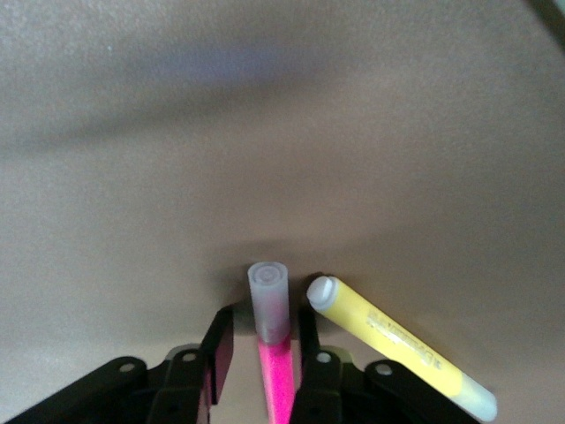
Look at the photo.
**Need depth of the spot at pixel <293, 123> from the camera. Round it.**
The camera is 11 cm from the spot at pixel <293, 123>.

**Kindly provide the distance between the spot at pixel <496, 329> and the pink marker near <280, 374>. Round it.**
Around 10 cm.

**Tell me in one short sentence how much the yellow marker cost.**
I can't tell the yellow marker's price from the photo.

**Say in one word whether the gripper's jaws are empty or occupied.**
Occupied

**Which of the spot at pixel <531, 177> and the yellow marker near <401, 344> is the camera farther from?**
It's the yellow marker near <401, 344>.

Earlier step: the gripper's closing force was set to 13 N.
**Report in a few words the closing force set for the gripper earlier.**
13 N

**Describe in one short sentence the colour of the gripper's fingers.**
The gripper's fingers are black.

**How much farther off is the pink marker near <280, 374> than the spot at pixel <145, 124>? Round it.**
6 cm, approximately.

